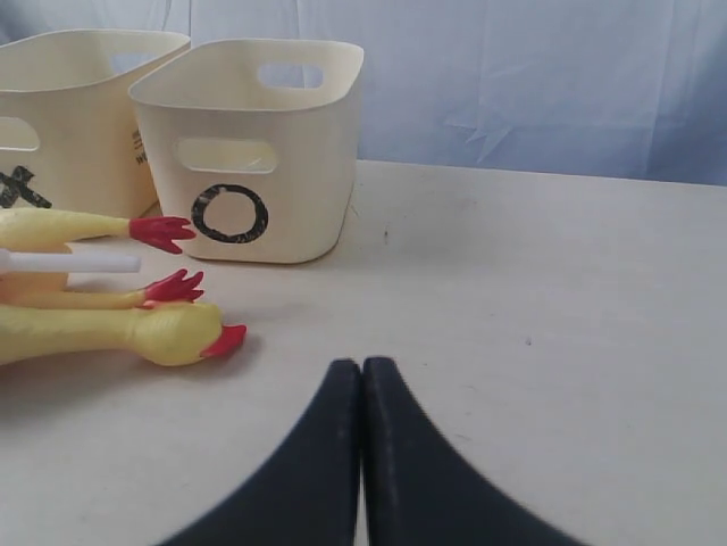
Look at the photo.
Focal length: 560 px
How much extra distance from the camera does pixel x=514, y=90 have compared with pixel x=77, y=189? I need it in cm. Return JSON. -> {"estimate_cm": 23}
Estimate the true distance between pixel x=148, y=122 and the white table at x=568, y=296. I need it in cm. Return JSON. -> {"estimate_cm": 36}
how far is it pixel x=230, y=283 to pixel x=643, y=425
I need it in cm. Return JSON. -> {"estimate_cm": 32}
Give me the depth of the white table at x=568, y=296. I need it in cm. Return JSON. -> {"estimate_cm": 46}
